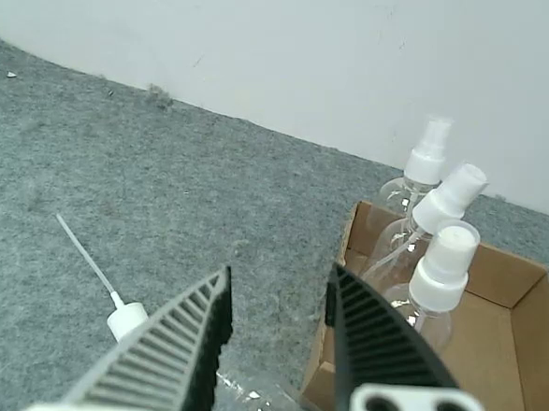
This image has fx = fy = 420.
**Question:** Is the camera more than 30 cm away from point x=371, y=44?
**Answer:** Yes.

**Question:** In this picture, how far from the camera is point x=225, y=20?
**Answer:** About 41.8 cm.

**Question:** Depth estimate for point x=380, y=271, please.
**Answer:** About 26.5 cm.

